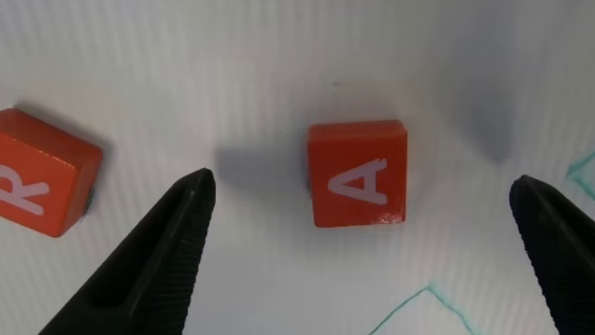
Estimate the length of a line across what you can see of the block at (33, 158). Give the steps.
True span ~ 3.3 cm
Opposite edges: (9, 219), (47, 124)
Span in pixels = sqrt((47 - 9)**2 + (219 - 124)**2) = 102 px
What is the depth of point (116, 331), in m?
0.069
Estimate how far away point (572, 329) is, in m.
0.091
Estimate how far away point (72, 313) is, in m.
0.072
